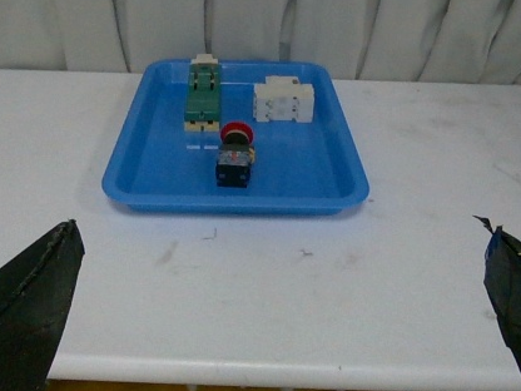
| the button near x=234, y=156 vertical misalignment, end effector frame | 22.3 cm down |
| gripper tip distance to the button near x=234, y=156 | 42.1 cm |
